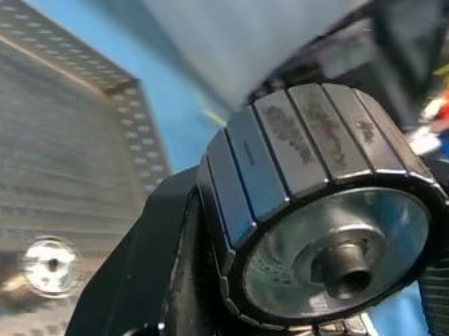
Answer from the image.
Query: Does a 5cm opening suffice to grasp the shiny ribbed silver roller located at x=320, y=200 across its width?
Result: Yes
